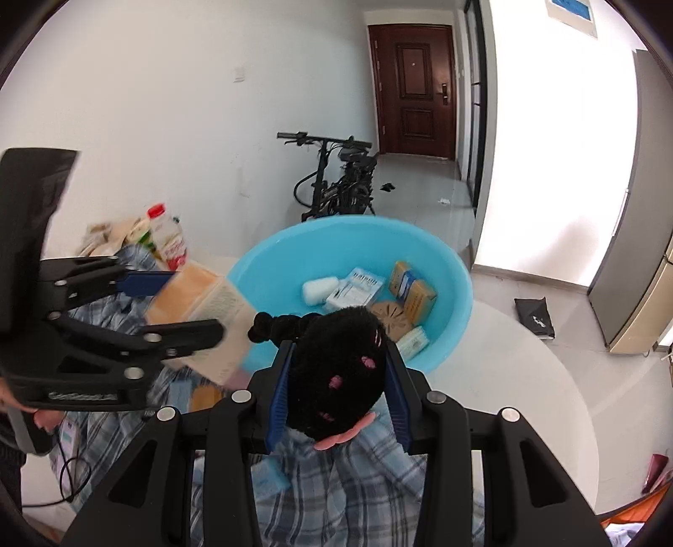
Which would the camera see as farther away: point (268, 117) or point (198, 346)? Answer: Point (268, 117).
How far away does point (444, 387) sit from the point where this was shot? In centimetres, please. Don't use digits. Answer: Thirty centimetres.
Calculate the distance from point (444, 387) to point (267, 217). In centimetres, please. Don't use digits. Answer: One hundred forty-three centimetres.
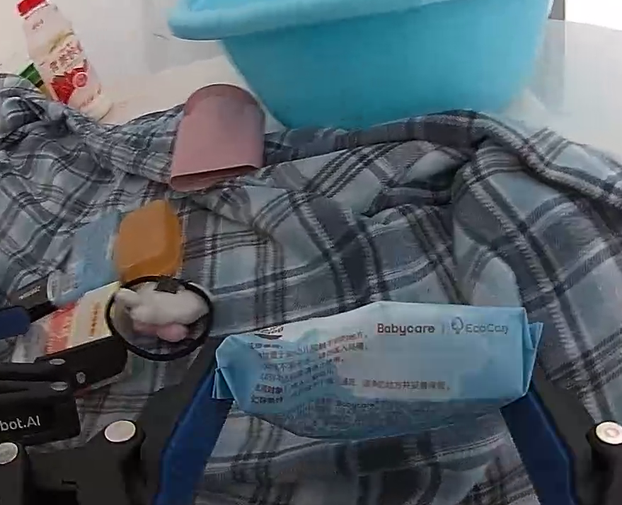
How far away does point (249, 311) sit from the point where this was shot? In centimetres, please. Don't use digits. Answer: Twenty-two centimetres.
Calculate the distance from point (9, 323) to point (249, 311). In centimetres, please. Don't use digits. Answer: Sixteen centimetres.
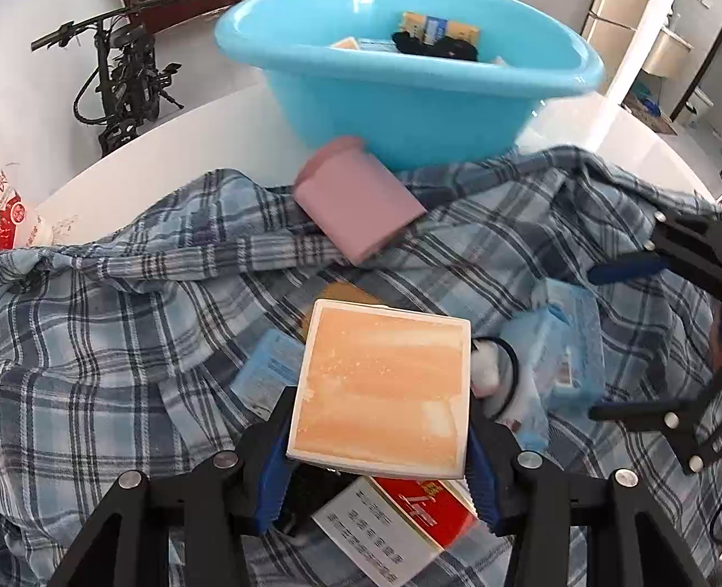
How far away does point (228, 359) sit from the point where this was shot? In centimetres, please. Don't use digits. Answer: Nineteen centimetres.
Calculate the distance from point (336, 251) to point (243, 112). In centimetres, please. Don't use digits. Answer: Twenty-three centimetres.
